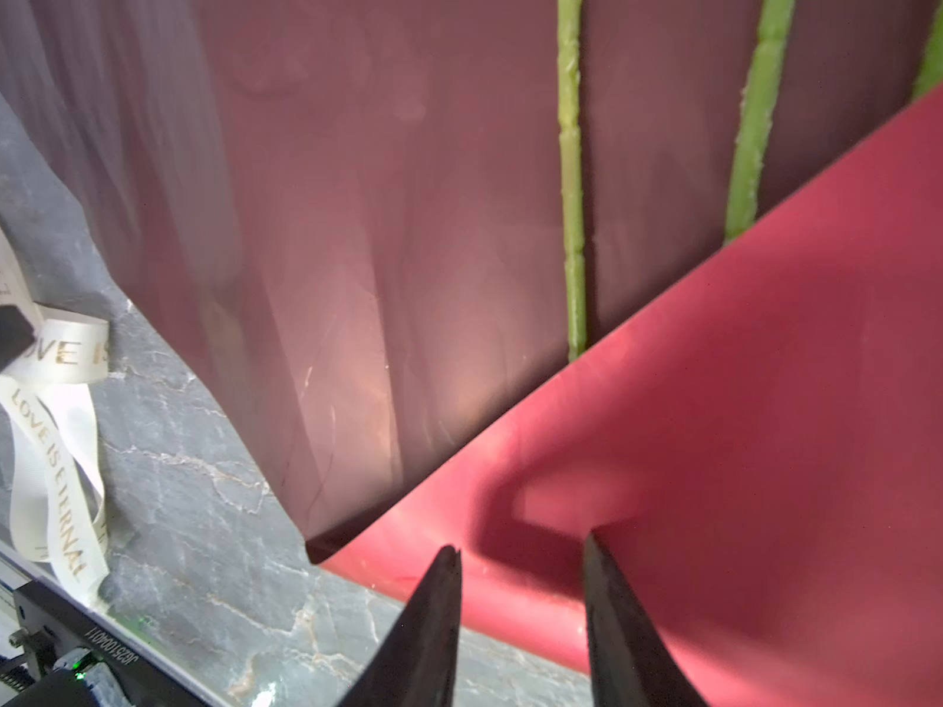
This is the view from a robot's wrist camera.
- Compared with the green stem at (761, 92), is the cream lettered ribbon at (65, 332) on the right or the left in the picture?
= left
- With respect to the green stem at (761, 92), where is the cream lettered ribbon at (65, 332) in depth from the camera: farther or closer?
= farther
- Please state whether the green stem at (761, 92) is down or up from the cream lettered ribbon at (65, 332) in the image frame.
= up
